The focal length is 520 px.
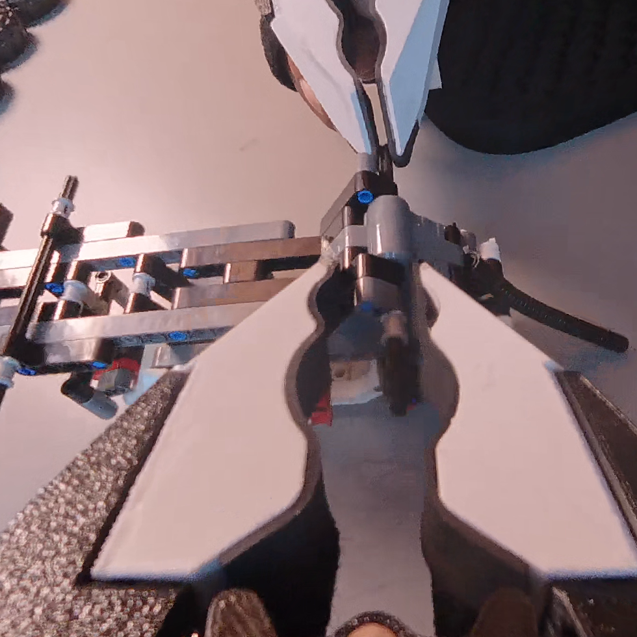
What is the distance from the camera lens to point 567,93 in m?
0.254

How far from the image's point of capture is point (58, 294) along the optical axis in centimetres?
19.5

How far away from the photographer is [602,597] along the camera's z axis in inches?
2.24

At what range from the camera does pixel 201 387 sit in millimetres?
96

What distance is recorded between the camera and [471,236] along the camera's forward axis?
17.4 cm

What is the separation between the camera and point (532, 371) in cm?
9.1

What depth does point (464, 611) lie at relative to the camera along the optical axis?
169mm

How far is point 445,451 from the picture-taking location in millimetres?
78

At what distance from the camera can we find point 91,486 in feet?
0.259
